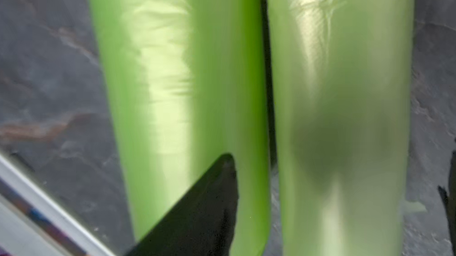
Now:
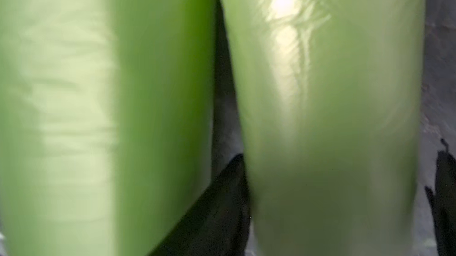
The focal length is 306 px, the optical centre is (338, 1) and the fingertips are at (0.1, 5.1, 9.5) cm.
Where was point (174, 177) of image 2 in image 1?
[235, 125]
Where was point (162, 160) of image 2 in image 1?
[227, 109]
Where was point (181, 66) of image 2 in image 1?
[236, 36]
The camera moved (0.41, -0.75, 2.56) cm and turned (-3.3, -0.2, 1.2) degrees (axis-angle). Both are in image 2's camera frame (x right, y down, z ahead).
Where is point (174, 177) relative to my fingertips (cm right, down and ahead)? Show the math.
Match in image 1: (235, 125)
Lens distortion: small
With the camera's turn undone = (235, 125) rotated by (3.3, 0.2, -1.2) degrees = (241, 107)
Parallax in y = 107 - 177 = -70 px
Pixels from centre = 107 - 1 = 106 px
Depth = (focal length * move down - pixels from centre * move ahead) / parallax = (306 * (-0.75) - 106 * 2.56) / (-70) = (-229.5 - 271.36) / (-70) = -500.86 / (-70) = 7.2 cm
Right of the camera ≈ -3.9 cm
Down from the camera ≈ 3.8 cm
From the fingertips = (right, down, depth) - fingertips = (-3.9, 3.8, 7.2) - (0.1, 5.1, 9.5) = (-4.0, -1.3, -2.3) cm
Would closing now pinch that exact spot? no
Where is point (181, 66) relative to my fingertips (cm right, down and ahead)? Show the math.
Match in image 1: (236, 36)
Lens distortion: small
With the camera's turn undone = (236, 36) rotated by (3.3, 0.2, -1.2) degrees = (238, 20)
Parallax in x = 238 - 181 = 57 px
Pixels from centre = 238 - 338 = -100 px
Depth = (focal length * move right - pixels from centre * move ahead) / parallax = (306 * 0.41 - (-100) * 2.56) / 57 = (125.46 - (-256)) / 57 = 381.46 / 57 = 6.7 cm
Right of the camera = (x - centre x) * depth / focal length = (181 - 338) * 6.7 / 306 = -3.4 cm
Down from the camera = (y - centre y) * depth / focal length = (66 - 1) * 6.7 / 306 = 1.4 cm
From the fingertips = (right, down, depth) - fingertips = (-3.4, 1.4, 6.7) - (0.1, 5.1, 9.5) = (-3.5, -3.7, -2.8) cm
Would closing now pinch that exact spot? no
